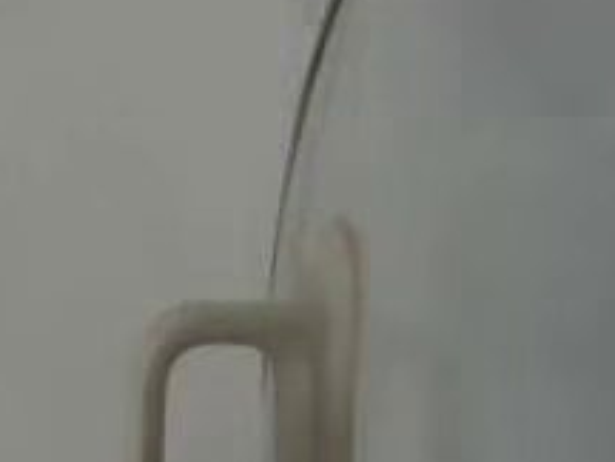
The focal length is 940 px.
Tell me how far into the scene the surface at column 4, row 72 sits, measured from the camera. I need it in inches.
Approx. 20.3 inches.
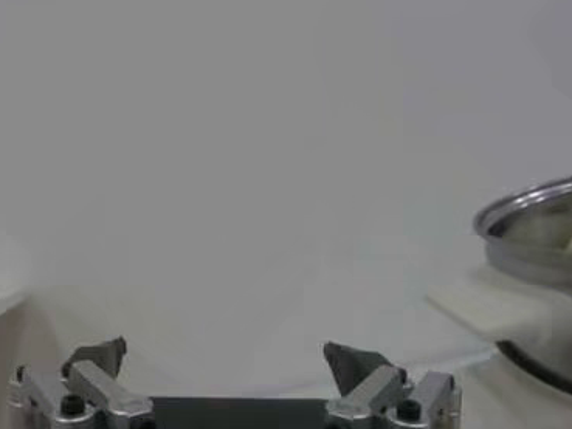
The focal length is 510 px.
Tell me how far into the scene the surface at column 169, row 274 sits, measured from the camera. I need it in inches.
Approx. 24.9 inches.
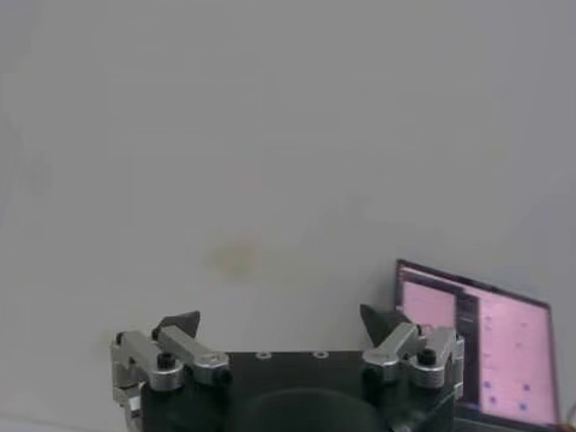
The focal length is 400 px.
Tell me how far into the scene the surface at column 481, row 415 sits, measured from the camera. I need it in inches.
Approx. 26.6 inches.
